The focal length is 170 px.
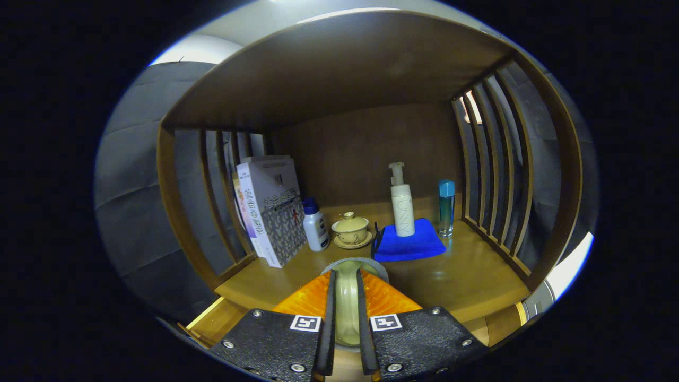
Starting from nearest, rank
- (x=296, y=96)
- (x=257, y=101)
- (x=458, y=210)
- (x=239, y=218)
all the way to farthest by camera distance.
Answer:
1. (x=257, y=101)
2. (x=296, y=96)
3. (x=239, y=218)
4. (x=458, y=210)

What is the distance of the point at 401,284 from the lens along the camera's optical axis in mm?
225

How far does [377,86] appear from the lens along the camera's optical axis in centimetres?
25.2

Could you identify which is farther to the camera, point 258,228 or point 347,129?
point 347,129

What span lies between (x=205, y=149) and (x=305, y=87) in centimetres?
23.5

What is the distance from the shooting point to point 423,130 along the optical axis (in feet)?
1.210

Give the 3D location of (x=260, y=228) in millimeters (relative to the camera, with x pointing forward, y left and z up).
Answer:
(295, 155, -67)

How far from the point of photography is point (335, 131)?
0.419 metres

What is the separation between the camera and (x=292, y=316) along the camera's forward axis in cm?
6.2

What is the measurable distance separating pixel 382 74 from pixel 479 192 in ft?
1.048

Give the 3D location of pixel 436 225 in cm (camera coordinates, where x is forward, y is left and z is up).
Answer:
(39.8, -23.8, -8.2)

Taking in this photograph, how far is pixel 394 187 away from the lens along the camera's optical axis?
1.144ft

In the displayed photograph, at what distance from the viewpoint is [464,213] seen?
0.371 meters

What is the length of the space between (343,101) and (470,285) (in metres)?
0.452

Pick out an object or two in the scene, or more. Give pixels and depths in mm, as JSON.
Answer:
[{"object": "lidded teacup", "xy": [350, 229], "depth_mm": 345}, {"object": "blue cloth", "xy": [411, 246], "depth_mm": 298}, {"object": "slatted wooden cabinet", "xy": [339, 79], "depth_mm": 216}, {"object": "pump bottle", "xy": [402, 205], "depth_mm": 346}]

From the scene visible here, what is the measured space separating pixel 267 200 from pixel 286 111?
0.739ft

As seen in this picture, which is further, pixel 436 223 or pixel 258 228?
pixel 436 223

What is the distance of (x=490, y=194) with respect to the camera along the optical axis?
0.234m
